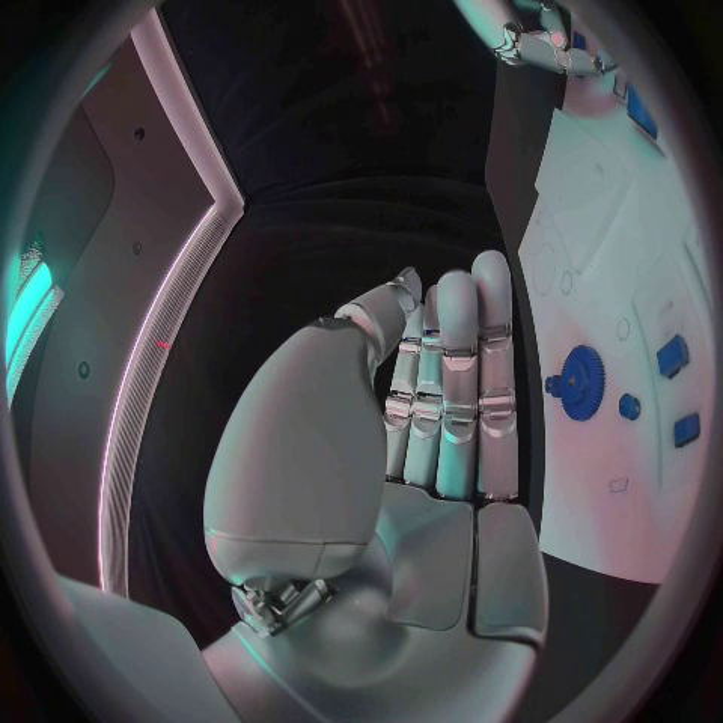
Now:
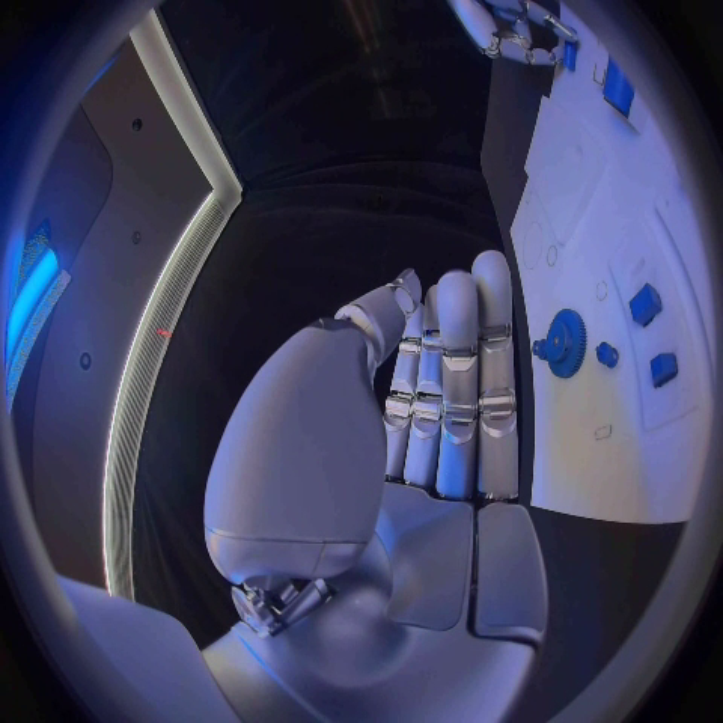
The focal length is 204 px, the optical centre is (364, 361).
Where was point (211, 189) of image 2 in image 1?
[213, 201]
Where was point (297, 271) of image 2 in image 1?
[297, 289]
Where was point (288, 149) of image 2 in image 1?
[290, 164]
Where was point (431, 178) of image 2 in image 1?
[434, 194]
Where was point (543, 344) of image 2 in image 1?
[556, 380]
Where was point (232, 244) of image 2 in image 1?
[233, 259]
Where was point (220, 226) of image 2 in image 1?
[222, 240]
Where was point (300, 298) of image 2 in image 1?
[300, 318]
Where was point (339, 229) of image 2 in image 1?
[340, 247]
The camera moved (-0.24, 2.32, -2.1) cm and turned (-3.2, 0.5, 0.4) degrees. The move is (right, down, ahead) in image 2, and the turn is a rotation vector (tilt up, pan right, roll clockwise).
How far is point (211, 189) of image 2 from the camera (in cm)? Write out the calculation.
Same point in image 1: (213, 201)
Lens distortion: too large to triangulate
Depth by eye ≈ 107.6 cm
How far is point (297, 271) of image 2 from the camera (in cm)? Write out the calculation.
Same point in image 1: (297, 289)
Lens distortion: too large to triangulate
Depth by eye ≈ 76.8 cm
